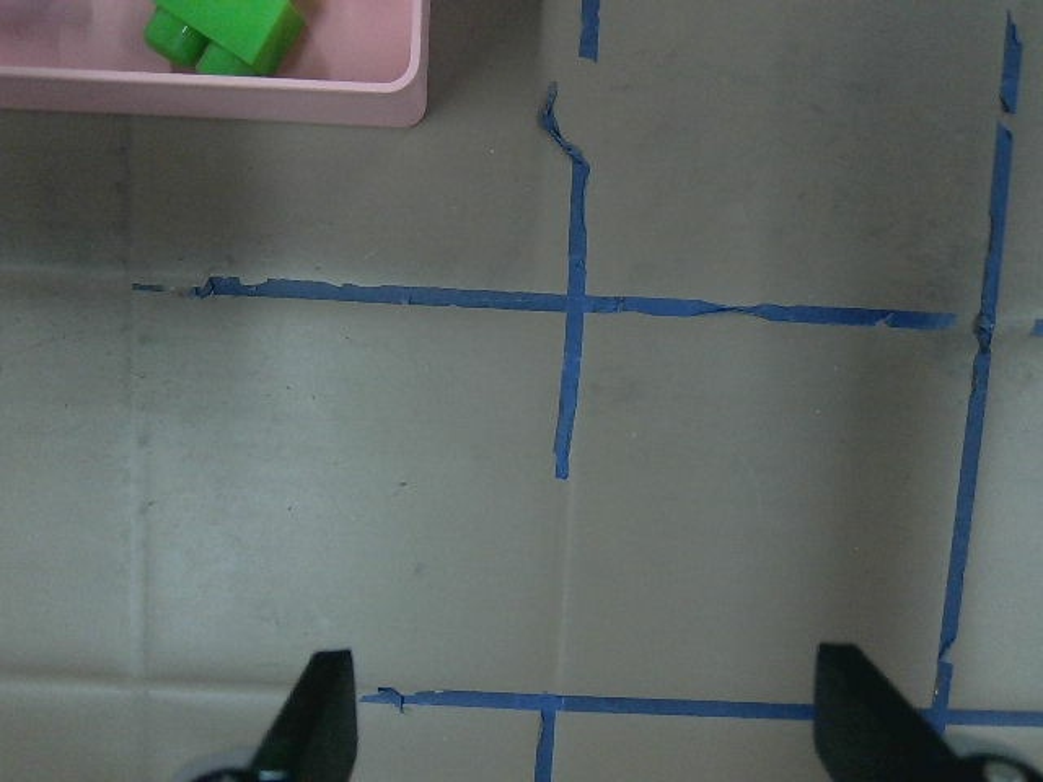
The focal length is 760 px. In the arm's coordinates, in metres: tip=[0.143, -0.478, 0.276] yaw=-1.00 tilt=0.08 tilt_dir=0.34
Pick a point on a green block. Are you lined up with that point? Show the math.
Green block: at (219, 28)
Going straight down, the gripper lands at: (539, 472)
Error right in the image ~ -0.159 m
Error up in the image ~ 0.235 m
Image right, in the arm's axes = (cos(yaw), sin(yaw)) = (cos(-1.00), sin(-1.00)) = (0.540, -0.841)
Image up, in the arm's axes = (-sin(yaw), cos(yaw)) = (0.841, 0.540)
Move = error right * image right + error up * image up = -0.159 * (0.540, -0.841) + 0.235 * (0.841, 0.540) = (0.112, 0.261) m
New position = tip + move = (0.143, -0.478) + (0.112, 0.261) = (0.255, -0.217) m
Distance to move = sqrt(0.112**2 + 0.261**2) = 0.284 m
Lined up (within 0.02 m)? 0.284 >= 0.02, so no
